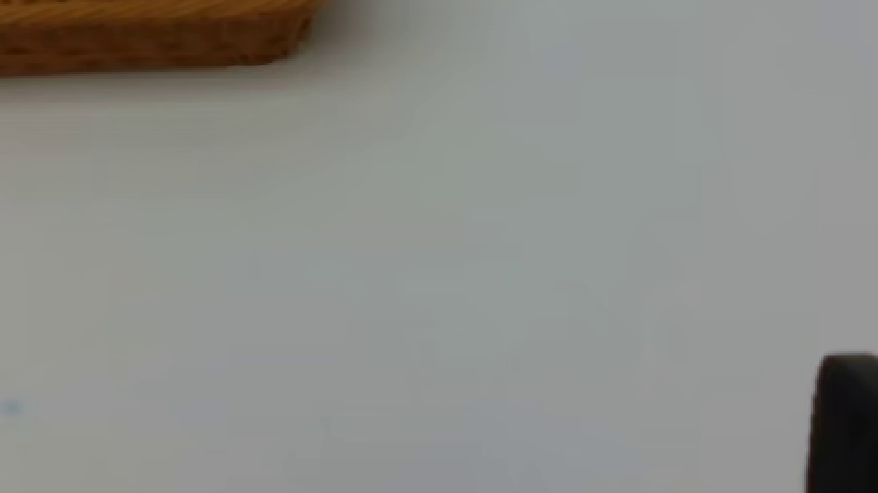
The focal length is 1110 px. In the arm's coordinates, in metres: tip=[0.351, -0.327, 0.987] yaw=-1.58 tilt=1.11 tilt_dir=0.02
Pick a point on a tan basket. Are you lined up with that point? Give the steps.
Tan basket: at (71, 34)
Going straight down, the gripper lands: below the image
Offset right in the image: about -0.140 m
Offset up in the image: about 0.308 m
Image right, in the arm's axes = (cos(yaw), sin(yaw)) = (cos(-1.58), sin(-1.58)) = (-0.009, -1.000)
Image up, in the arm's axes = (-sin(yaw), cos(yaw)) = (1.000, -0.009)
Move = offset right * image right + offset up * image up = -0.140 * (-0.009, -1.000) + 0.308 * (1.000, -0.009) = (0.309, 0.137) m
Goal = tip + move = (0.351, -0.327) + (0.309, 0.137) = (0.660, -0.190) m
Length of the move = sqrt(0.309^2 + 0.137^2) = 0.338 m
Lined up (within 0.02 m)? 0.338 >= 0.02, so no
